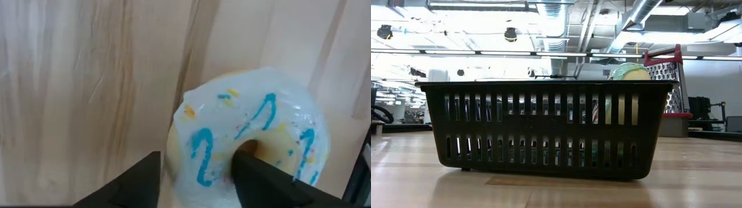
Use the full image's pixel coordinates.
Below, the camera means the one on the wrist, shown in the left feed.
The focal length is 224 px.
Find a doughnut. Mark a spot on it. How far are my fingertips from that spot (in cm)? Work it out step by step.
Where the fingertips would meet: pixel (199, 159), depth ≈ 11.0 cm
Doughnut: pixel (287, 125), depth ≈ 9.6 cm
Forward = object depth - fingertip depth = 9.6 - 11.0 = -1.4 cm
Right of the fingertips ≈ 3.7 cm
Down from the fingertips ≈ -1.7 cm
Total distance = √(forward² + right² + down²) = √((-1.4)² + 3.7² + (-1.7)²) = 4.3 cm
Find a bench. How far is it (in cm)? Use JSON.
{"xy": [60, 83], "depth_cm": 10.1}
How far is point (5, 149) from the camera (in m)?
0.103
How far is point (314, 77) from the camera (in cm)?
13.8
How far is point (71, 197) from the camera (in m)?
0.117
